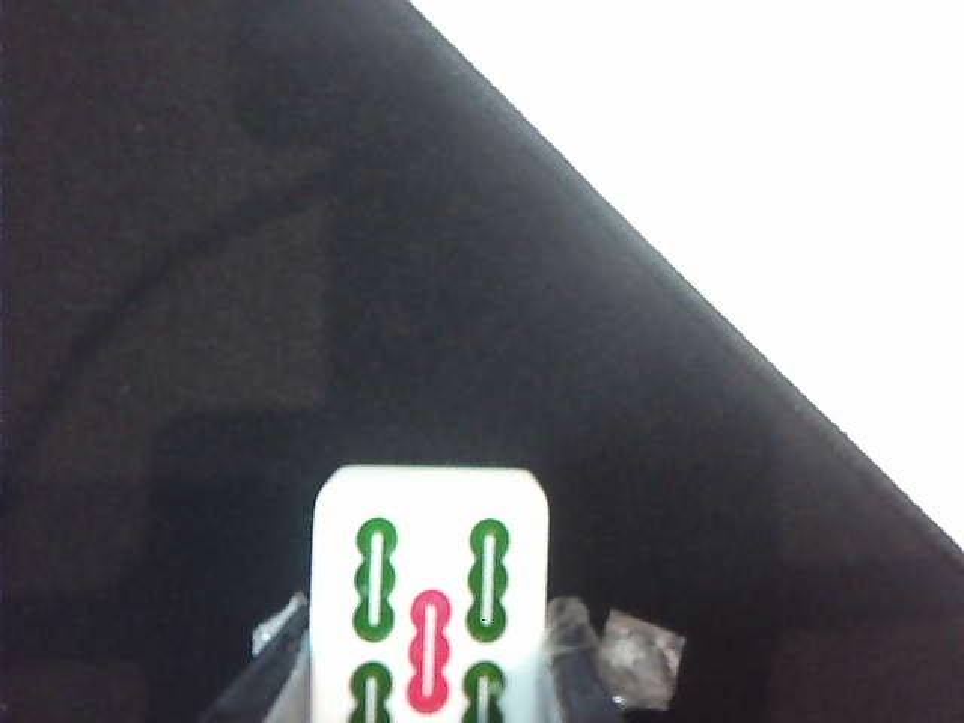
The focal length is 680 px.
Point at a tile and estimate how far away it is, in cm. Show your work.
Pixel: (430, 565)
Edge pixels: (311, 594), (546, 594)
Size in the image = 546 - 311 = 235 px
Real size ~ 3.3 cm
Distance = focal length * real size / size in the image = 680 * 3.3 / 235 = 9.5 cm
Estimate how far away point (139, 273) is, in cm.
11.1
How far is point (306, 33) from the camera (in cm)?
11.3
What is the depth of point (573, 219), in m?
0.12
